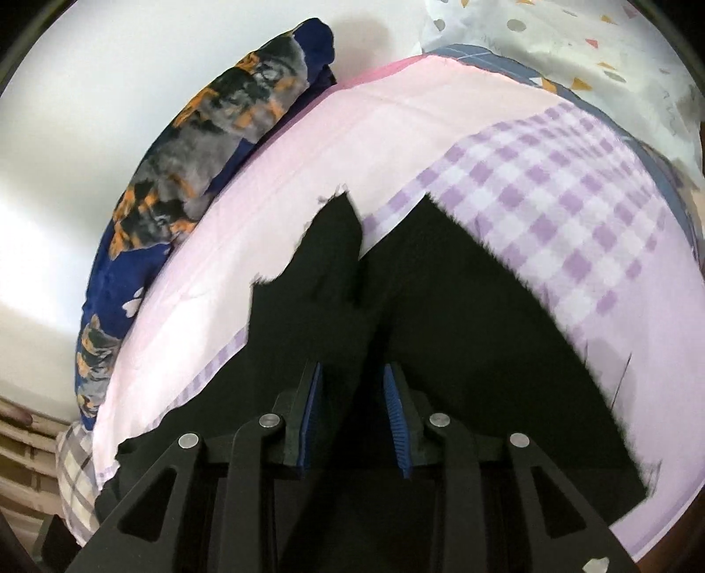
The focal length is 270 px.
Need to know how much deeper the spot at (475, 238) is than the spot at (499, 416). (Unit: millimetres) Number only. 35
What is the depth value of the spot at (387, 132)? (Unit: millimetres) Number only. 202
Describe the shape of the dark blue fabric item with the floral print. It is long and rounded, like a bolster or a bunched-up roll of fabric.
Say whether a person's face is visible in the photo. No, there isn't one.
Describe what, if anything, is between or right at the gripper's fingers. The gripper's open fingers are at a piece of black cloth, though it isn't clear that they are gripping it.
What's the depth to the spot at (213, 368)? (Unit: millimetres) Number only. 200
